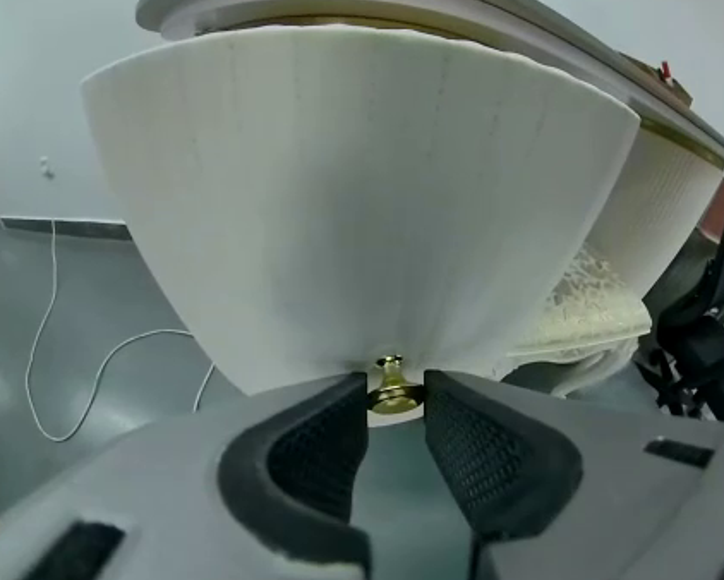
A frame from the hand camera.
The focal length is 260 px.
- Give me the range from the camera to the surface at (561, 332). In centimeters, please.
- Close to 31.4 cm.
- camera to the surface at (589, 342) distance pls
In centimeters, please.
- Estimated at 32.1 cm.
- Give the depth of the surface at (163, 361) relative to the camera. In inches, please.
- It's roughly 25.8 in from the lens.
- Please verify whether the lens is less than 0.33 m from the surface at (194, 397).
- No.
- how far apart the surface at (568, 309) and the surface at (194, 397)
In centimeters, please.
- About 82.4 cm, straight-line.
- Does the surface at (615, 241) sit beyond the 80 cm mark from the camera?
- No.
